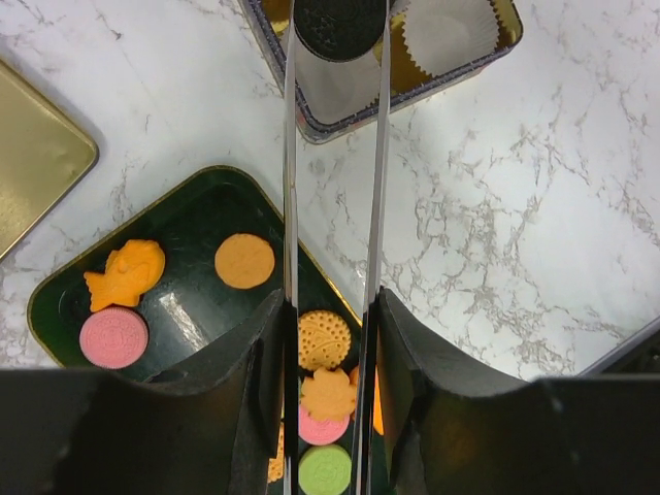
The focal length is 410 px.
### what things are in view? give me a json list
["dark green tray", "orange fish-shaped piece", "round orange pieces", "pink round pieces", "green round piece", "tin with white paper liners", "gold flat object", "dark round piece", "gripper", "marble-patterned surface"]

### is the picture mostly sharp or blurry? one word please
sharp

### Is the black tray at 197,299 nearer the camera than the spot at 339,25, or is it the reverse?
the spot at 339,25

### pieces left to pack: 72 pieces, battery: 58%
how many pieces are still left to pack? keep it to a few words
72 pieces

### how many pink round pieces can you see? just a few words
two pink ones

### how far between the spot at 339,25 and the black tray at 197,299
21.3 cm

